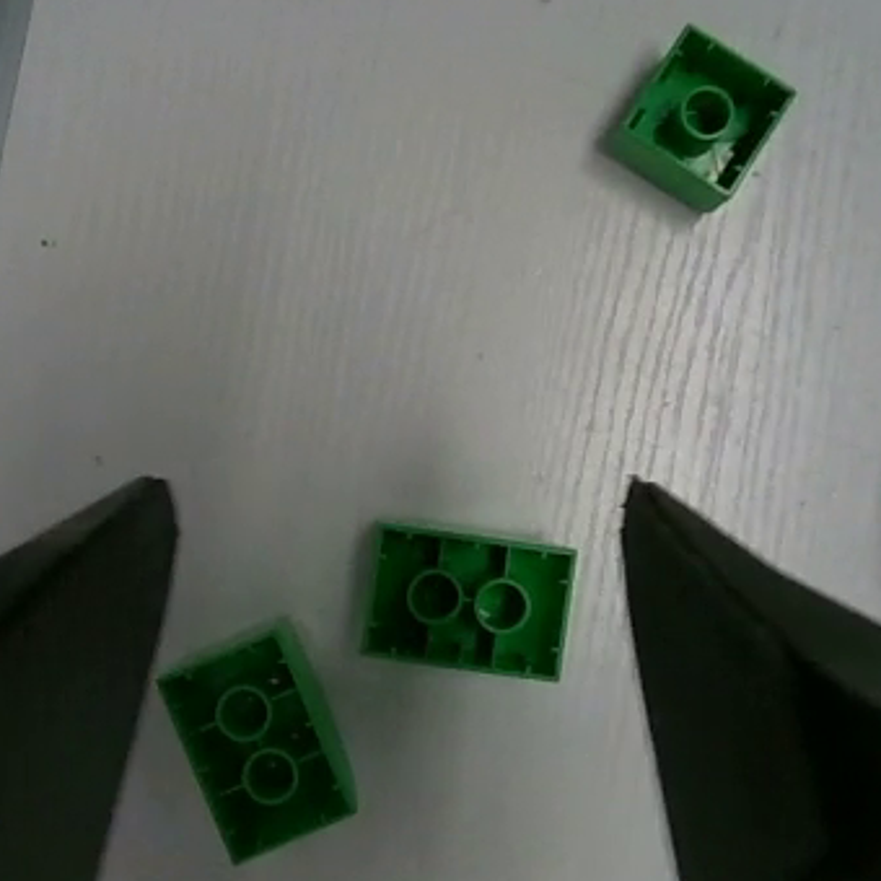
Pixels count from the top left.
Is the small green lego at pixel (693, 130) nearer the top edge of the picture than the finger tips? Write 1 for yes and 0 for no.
1

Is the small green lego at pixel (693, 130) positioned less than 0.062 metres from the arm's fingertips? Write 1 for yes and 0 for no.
0

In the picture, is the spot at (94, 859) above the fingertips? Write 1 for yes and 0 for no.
0

